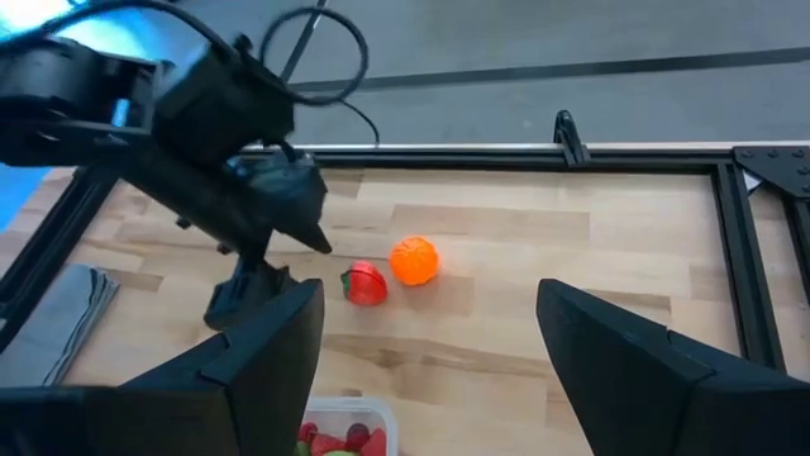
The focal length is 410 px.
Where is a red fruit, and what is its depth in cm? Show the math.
Location: (365, 284)
Edge pixels: (364, 261), (364, 305)
Size in pixels = 305 - 261 = 44 px
Real size ~ 4.7 cm
Depth = focal length * real size / size in pixels = 410 * 4.7 / 44 = 43.8 cm
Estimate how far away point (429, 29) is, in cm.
220.7
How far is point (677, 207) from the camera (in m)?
0.42
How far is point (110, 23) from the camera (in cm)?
319.7
